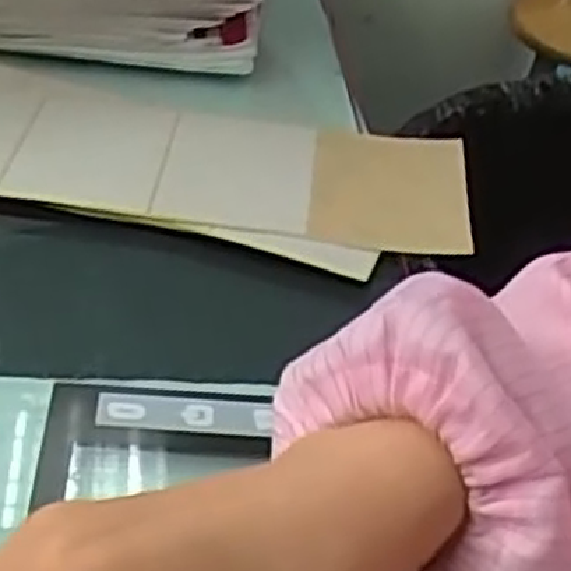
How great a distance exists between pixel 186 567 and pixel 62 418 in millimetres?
136

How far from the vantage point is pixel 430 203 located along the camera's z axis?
0.463 meters

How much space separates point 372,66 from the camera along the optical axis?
1.656 metres

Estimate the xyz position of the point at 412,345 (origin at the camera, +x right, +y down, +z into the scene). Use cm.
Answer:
(3.2, 1.5, 26.6)

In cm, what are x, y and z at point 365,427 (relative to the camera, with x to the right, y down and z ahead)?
(2.1, 3.8, 27.6)

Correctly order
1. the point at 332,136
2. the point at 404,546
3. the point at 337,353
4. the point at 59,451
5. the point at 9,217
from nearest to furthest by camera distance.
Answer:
the point at 404,546
the point at 337,353
the point at 59,451
the point at 9,217
the point at 332,136

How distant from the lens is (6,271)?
15.90 inches

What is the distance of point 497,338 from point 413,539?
75mm

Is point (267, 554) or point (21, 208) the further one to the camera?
point (21, 208)

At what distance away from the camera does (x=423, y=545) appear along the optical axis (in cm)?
24.6

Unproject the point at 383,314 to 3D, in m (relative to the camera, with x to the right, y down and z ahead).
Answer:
(0.026, 0.008, 0.279)

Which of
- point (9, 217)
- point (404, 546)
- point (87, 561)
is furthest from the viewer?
point (9, 217)

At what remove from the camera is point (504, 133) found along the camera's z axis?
1.037 metres

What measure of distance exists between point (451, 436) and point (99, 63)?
34.5cm

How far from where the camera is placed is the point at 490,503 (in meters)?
0.257

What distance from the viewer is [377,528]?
235 mm

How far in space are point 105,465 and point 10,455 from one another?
0.031m

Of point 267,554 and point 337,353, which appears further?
point 337,353

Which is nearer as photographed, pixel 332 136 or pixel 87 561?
pixel 87 561

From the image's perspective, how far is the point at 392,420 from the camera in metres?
0.272

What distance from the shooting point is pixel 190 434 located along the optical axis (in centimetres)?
34.1

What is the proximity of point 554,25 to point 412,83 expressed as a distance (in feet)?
0.773

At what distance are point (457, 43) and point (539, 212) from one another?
710 millimetres
